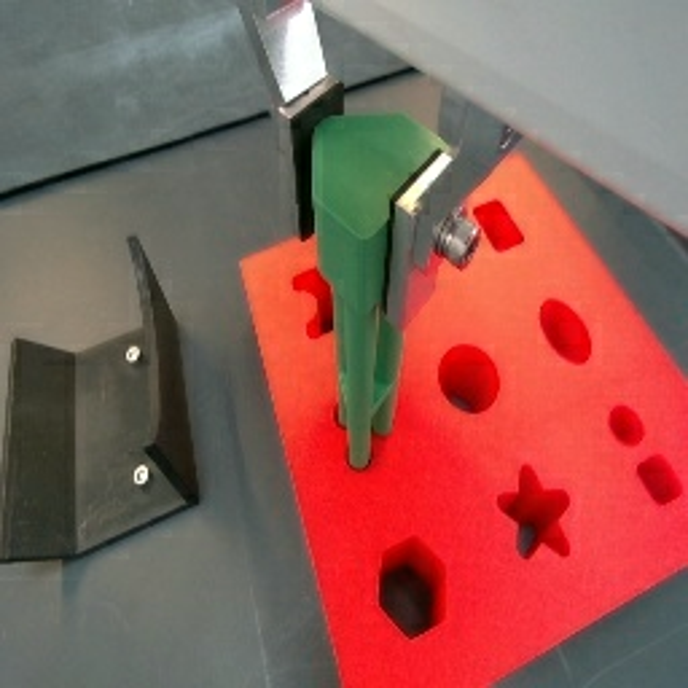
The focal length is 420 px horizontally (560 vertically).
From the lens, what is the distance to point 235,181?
0.397 meters

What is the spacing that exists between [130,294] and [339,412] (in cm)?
21.8

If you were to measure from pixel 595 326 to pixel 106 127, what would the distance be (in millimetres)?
441

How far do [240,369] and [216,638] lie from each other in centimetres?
13.4

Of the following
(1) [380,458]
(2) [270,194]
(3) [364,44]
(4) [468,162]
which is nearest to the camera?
(4) [468,162]

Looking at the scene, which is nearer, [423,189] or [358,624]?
[423,189]

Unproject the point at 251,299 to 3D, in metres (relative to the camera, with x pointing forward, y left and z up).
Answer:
(0.277, 0.056, 0.022)

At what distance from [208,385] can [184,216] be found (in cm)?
13.9

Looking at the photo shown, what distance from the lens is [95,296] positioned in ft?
1.133

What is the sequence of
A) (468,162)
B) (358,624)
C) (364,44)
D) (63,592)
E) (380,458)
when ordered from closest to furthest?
(468,162)
(358,624)
(380,458)
(63,592)
(364,44)

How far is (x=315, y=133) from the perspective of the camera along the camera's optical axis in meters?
0.139

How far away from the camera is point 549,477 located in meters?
0.221

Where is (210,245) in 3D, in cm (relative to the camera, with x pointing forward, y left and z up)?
(36.4, 10.9, 6.4)

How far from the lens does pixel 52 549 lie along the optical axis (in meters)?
0.246

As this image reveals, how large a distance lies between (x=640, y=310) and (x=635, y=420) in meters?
0.121

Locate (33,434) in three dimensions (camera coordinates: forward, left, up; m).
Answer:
(0.265, 0.193, -0.043)

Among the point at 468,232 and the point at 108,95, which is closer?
the point at 468,232

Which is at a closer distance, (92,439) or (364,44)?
(92,439)

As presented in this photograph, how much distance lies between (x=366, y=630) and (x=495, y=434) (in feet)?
0.342

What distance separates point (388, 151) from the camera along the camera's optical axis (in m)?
0.131

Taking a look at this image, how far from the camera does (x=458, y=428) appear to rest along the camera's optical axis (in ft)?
0.767

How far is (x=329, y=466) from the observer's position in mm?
227

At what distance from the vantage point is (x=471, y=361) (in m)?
0.263
